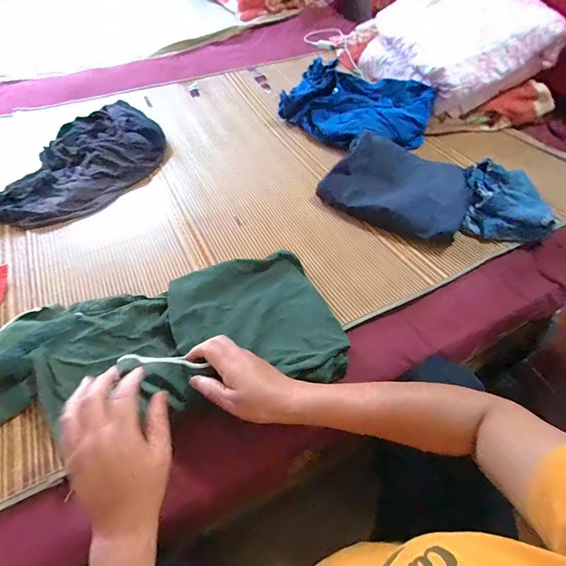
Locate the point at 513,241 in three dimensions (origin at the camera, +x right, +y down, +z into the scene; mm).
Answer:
(430, -77, 624)

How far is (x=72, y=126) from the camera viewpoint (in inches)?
33.31

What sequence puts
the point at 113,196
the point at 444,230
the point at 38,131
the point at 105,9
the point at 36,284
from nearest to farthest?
the point at 36,284, the point at 444,230, the point at 113,196, the point at 38,131, the point at 105,9

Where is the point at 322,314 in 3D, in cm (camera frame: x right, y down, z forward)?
(6.3, 5.0, 52.6)

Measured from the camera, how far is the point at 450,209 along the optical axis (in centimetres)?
66.0

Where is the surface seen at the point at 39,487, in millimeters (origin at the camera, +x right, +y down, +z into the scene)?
(-283, 238, 390)

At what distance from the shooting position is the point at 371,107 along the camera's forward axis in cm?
85.2

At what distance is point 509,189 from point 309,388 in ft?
1.960

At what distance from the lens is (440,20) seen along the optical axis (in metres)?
1.013

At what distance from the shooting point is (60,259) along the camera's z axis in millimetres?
609

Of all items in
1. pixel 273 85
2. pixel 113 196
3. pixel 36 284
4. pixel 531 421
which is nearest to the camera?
pixel 531 421

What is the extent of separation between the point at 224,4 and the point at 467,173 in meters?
1.393

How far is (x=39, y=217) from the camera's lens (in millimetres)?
656

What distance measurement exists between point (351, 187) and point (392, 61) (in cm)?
53.3

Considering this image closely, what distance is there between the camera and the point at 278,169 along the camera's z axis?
32.26 inches

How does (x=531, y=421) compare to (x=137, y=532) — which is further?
(x=531, y=421)

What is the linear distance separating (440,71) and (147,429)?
100.8 cm

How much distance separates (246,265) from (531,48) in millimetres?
907

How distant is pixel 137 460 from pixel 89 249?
451mm

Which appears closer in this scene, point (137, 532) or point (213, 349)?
point (137, 532)

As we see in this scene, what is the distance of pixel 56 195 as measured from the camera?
0.684m

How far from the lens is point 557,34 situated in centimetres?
82.9

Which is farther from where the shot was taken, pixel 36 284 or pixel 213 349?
pixel 36 284
